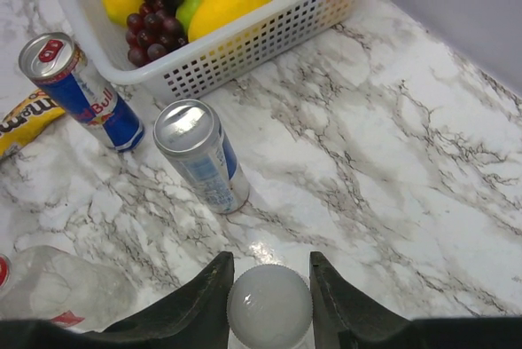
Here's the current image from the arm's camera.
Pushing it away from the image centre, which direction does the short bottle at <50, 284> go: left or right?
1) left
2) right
1)
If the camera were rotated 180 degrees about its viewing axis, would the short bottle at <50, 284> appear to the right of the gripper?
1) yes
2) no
1)
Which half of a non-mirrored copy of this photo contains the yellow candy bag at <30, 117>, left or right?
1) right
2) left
2)
